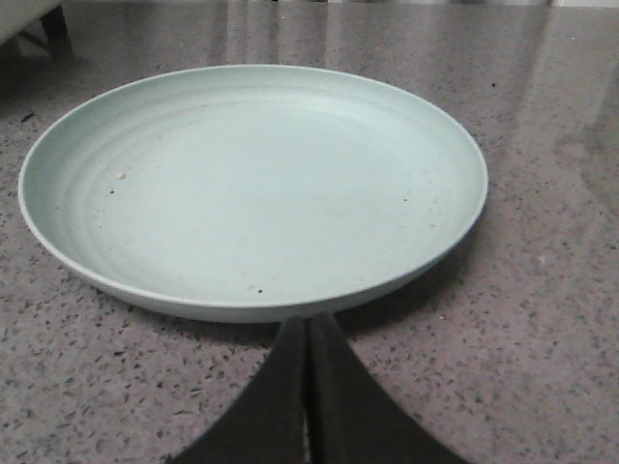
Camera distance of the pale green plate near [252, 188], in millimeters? Its depth is about 233 millimeters.
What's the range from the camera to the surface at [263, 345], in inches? It's 6.4 inches away.
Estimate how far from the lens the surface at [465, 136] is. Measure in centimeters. Maybe 23.5 centimeters.
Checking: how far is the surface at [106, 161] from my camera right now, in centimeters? The surface at [106, 161] sits about 24.2 centimeters away.
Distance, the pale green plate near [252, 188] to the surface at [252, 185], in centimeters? approx 0.4 centimeters
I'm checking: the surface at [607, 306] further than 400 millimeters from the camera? No
